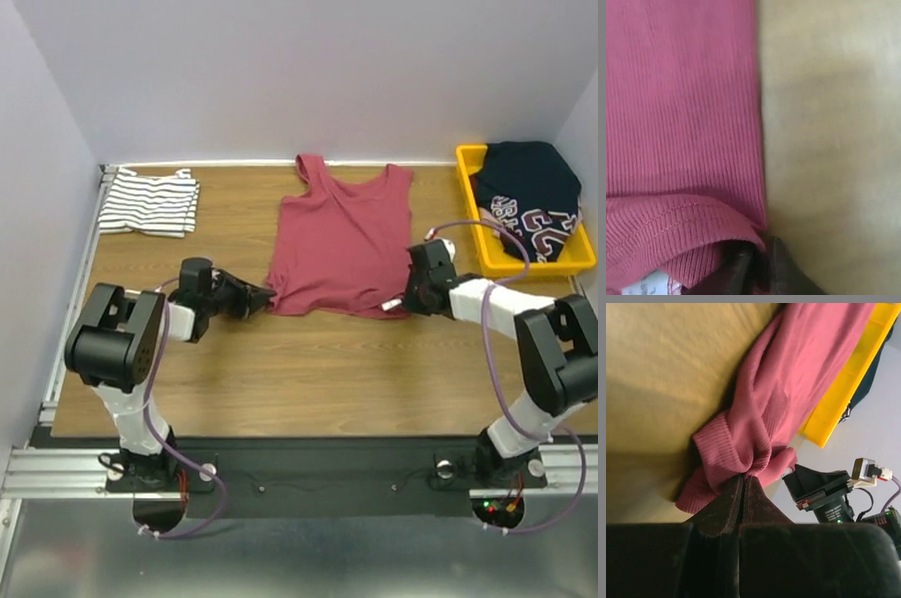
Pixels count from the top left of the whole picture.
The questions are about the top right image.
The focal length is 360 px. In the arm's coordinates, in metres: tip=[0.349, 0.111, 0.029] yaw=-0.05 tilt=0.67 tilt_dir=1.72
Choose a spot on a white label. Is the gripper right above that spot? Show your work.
White label: at (646, 293)
Where the gripper would land: (762, 248)
Error right in the picture ≈ -0.045 m
Error up in the picture ≈ -0.016 m
Picture right, in the arm's axes = (cos(yaw), sin(yaw)) = (cos(-0.05), sin(-0.05)) = (0.999, -0.050)
Picture up, in the arm's axes = (-sin(yaw), cos(yaw)) = (0.050, 0.999)
Move = error right * picture right + error up * picture up = -0.045 * (0.999, -0.050) + (-0.016) * (0.050, 0.999) = (-0.046, -0.014) m
Goal = tip + move = (0.349, 0.111) + (-0.046, -0.014) = (0.303, 0.097) m
Distance to move = sqrt((-0.046)^2 + (-0.014)^2) = 0.048 m
Lined up (within 0.02 m)? 0.048 >= 0.02, so no
